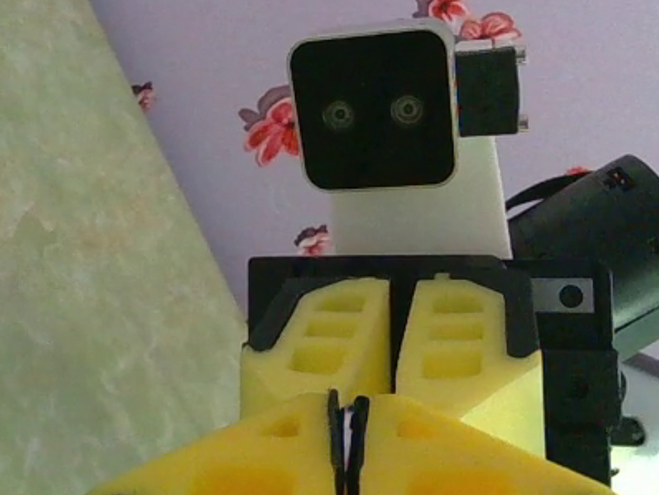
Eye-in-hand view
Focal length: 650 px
<question>How far away from the viewer does point column 471, row 441 sit?</question>
<answer>0.077 metres</answer>
<question>distance from camera to point column 202, row 265?</question>
<answer>0.678 metres</answer>
<question>Can you tell if point column 148, row 5 is more than 0.6 metres away from the camera? (yes/no)</question>
<answer>yes</answer>
